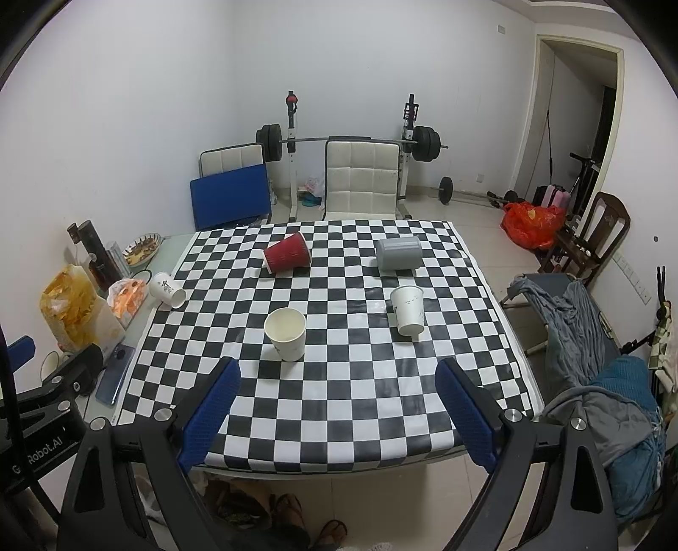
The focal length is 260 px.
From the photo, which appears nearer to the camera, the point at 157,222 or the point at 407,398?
the point at 407,398

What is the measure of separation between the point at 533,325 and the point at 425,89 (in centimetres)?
218.5

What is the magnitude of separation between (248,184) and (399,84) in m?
1.697

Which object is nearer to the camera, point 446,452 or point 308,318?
point 446,452

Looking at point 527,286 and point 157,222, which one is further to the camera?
point 527,286

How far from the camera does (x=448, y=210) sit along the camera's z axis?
7.988 feet

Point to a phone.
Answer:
(114, 374)

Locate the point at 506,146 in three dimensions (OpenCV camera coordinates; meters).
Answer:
(1.912, -1.585, 2.156)

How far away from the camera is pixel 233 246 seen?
74.2 centimetres

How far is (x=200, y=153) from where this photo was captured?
4.171 feet

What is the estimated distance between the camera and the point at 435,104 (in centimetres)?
190.3

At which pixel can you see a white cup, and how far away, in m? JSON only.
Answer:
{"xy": [407, 310], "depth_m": 0.502}

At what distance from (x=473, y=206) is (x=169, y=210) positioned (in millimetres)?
2848

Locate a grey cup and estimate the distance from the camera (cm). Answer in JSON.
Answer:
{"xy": [399, 253], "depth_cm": 61.4}

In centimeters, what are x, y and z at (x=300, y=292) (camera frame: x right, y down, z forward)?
(-8.5, 1.0, 61.3)

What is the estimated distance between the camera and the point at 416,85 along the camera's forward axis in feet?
5.813

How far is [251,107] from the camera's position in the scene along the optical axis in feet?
6.016

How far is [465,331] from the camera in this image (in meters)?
0.528

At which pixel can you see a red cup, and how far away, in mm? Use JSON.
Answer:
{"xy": [288, 253], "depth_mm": 619}

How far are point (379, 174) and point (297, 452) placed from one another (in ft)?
4.342

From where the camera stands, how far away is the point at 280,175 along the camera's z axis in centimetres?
238.3
